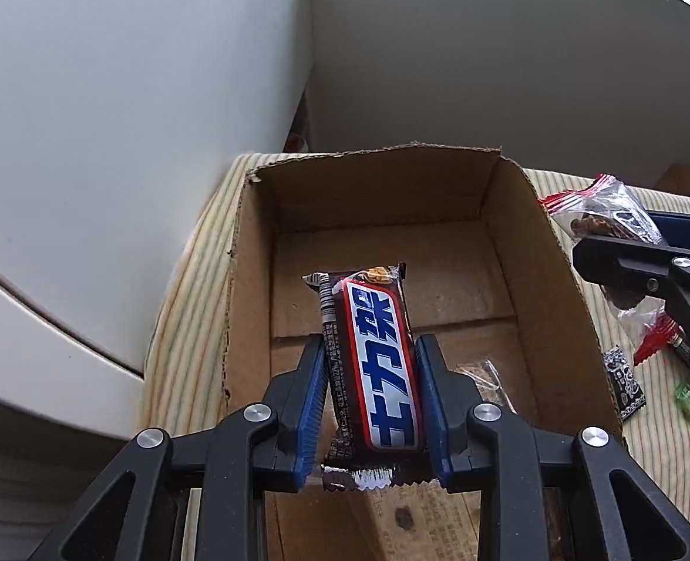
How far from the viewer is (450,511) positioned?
129 millimetres

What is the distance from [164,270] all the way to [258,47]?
0.848ft

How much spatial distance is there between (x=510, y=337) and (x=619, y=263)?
0.384ft

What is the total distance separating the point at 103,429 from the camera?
13.8 centimetres

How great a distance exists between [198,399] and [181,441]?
0.131 m

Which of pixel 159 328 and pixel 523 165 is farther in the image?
pixel 523 165

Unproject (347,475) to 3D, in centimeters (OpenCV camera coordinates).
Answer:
(0.0, 5.4, 8.9)

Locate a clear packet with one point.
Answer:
[488, 378]

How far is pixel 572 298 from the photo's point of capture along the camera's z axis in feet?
0.511

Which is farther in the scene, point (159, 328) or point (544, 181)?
point (544, 181)

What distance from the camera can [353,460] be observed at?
9.3 cm

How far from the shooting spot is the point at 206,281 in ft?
0.756

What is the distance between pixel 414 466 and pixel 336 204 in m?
0.173

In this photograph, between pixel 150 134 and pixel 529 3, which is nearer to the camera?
pixel 150 134

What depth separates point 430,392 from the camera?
87mm

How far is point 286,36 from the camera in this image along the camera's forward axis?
1.309ft

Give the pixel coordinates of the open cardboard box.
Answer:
(566, 272)

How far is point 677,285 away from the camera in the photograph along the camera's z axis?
7.0 cm

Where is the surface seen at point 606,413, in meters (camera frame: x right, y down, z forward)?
(0.118, 0.065, 0.127)
